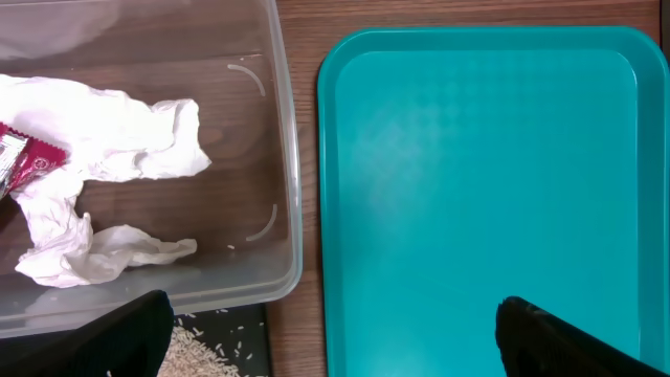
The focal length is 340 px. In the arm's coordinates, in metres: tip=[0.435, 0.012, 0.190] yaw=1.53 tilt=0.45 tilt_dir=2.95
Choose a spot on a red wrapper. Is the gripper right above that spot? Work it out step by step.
Red wrapper: at (26, 169)
Going straight down, the gripper lands at: (317, 226)
Offset right in the picture: about -0.199 m
Offset up in the picture: about 0.043 m
Picture right, in the arm's axes = (cos(yaw), sin(yaw)) = (cos(1.53), sin(1.53)) = (0.041, 0.999)
Picture up, in the arm's axes = (-sin(yaw), cos(yaw)) = (-0.999, 0.041)
Move = offset right * picture right + offset up * picture up = -0.199 * (0.041, 0.999) + 0.043 * (-0.999, 0.041) = (-0.051, -0.197) m
Goal = tip + move = (0.435, 0.012) + (-0.051, -0.197) = (0.384, -0.185) m
Distance to move = sqrt((-0.051)^2 + (-0.197)^2) = 0.203 m
Lined up (within 0.02 m)? 0.203 >= 0.02, so no
